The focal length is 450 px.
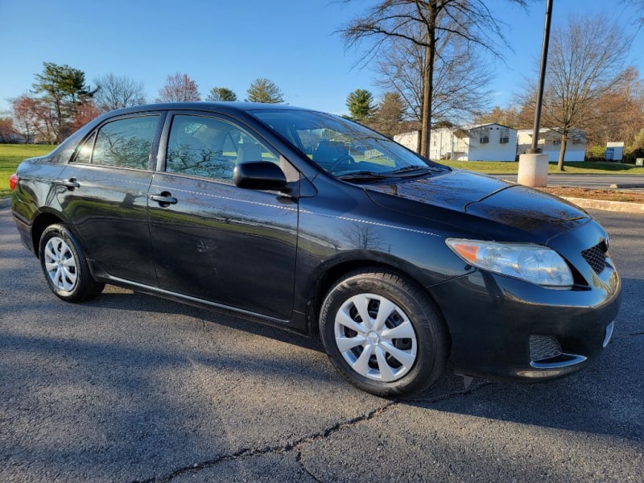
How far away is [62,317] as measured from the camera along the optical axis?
12.0 ft

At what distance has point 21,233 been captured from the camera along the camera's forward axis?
4.25m

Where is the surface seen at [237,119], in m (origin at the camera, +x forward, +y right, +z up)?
(3.00, -0.56, 0.81)

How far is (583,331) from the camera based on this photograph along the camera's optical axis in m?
2.17

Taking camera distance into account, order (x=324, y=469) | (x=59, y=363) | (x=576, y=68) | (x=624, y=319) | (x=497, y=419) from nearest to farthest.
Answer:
(x=324, y=469), (x=497, y=419), (x=59, y=363), (x=624, y=319), (x=576, y=68)

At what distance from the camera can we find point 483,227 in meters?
2.23

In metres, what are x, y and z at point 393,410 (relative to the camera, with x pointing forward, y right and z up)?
(2.39, 0.38, -0.90)

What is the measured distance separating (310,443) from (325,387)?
51 centimetres

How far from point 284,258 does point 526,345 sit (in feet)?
4.45

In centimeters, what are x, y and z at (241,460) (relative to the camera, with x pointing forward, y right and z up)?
(201, -36, -98)

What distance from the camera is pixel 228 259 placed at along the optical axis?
285 centimetres

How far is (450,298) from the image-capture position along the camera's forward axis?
2.20m

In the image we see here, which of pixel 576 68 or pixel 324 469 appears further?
pixel 576 68

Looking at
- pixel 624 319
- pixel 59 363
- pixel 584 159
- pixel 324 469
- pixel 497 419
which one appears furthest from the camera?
pixel 584 159

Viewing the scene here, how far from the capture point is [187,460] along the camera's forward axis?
2008mm

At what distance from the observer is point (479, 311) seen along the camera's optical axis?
2.16m

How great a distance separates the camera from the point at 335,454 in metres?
2.05

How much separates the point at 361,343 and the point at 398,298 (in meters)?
0.37

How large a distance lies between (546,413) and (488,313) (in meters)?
0.70

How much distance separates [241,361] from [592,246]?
86.2 inches

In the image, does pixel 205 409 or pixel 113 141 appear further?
pixel 113 141

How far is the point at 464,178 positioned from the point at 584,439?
5.84ft

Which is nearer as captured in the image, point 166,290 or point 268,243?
point 268,243
